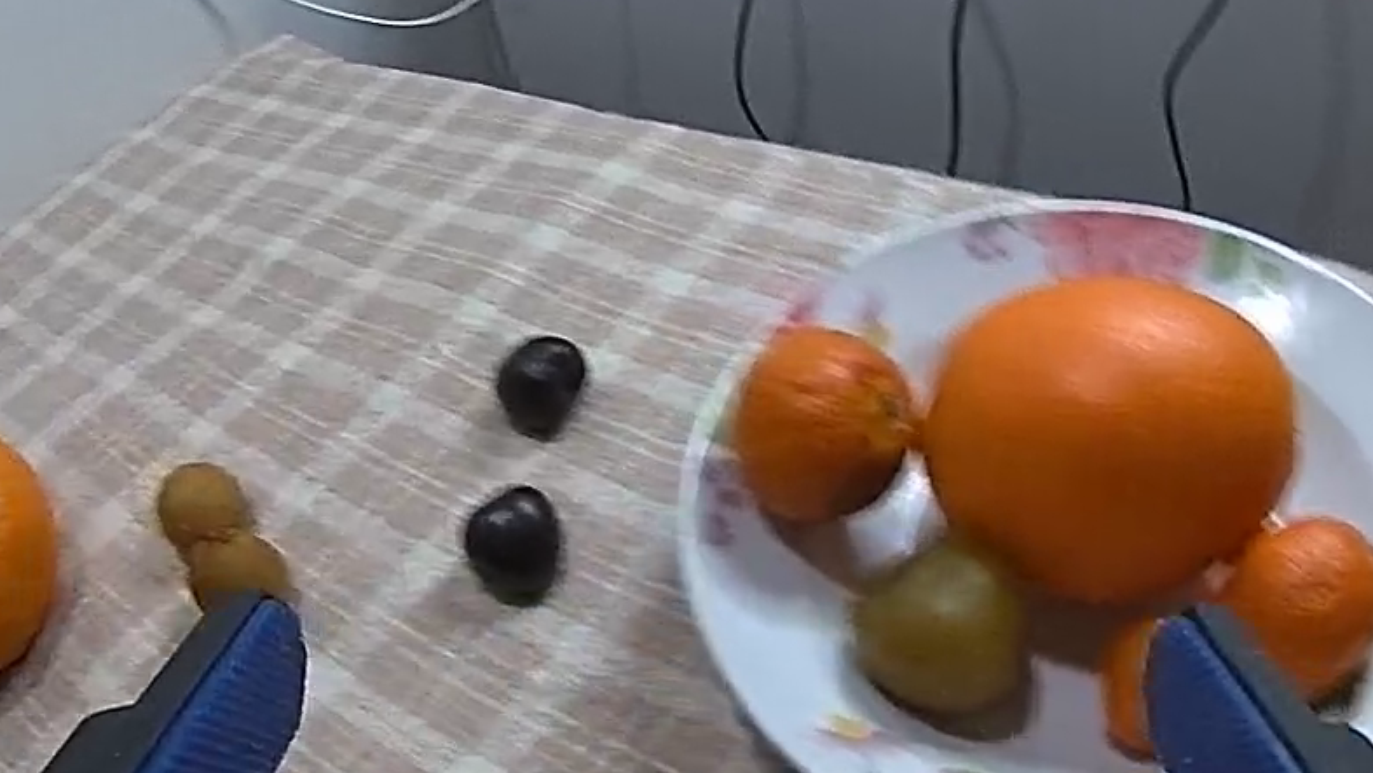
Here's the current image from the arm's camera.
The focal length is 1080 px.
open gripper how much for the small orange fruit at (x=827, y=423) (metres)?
Around 0.03 metres across.
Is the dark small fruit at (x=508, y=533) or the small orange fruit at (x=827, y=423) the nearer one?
Pretty sure it's the small orange fruit.
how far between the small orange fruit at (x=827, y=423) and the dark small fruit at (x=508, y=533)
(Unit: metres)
0.08 metres or so.
